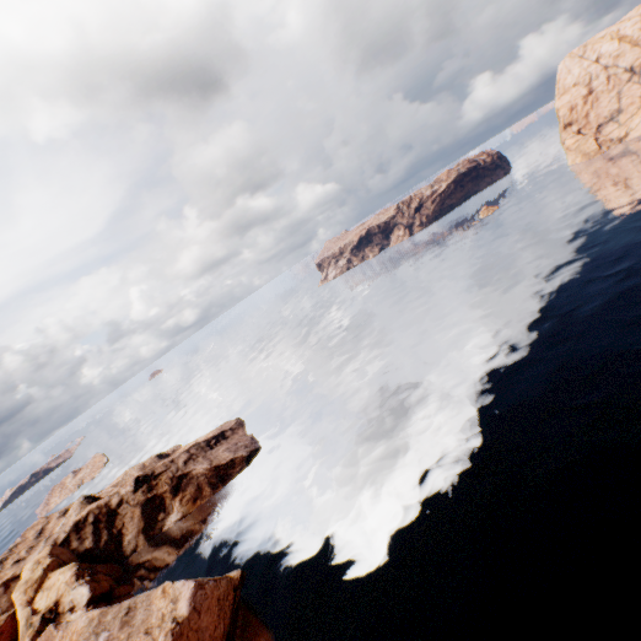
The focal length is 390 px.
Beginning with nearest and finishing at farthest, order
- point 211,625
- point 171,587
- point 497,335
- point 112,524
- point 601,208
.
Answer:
point 211,625 < point 171,587 < point 497,335 < point 112,524 < point 601,208

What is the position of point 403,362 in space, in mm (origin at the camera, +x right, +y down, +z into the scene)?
(14786, 7921, 69898)

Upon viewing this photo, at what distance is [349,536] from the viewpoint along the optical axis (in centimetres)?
4023

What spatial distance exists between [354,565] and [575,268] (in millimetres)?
56942

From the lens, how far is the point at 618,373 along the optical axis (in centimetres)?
3966

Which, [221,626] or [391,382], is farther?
[391,382]

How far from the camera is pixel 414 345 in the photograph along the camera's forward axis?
242 feet

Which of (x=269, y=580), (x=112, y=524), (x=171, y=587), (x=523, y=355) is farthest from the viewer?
(x=112, y=524)

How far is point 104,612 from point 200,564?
13.9 meters

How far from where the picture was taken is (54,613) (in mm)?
48548

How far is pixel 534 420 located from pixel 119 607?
4703 centimetres

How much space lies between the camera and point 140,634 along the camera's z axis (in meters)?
34.6

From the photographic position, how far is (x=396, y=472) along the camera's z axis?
45.1 metres

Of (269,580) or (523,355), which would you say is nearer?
(269,580)

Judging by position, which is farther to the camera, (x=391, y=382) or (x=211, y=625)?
(x=391, y=382)

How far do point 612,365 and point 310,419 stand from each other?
4617cm

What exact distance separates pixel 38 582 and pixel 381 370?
62577 millimetres

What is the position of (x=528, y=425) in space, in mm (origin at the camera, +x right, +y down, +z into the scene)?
(21475, 11030, 40138)

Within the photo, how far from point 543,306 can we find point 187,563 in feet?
209

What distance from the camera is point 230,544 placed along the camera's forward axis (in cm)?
5074

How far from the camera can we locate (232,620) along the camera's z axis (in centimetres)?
3700

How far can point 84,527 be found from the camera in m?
64.5

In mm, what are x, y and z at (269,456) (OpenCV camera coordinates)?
(-8945, 24169, 67332)
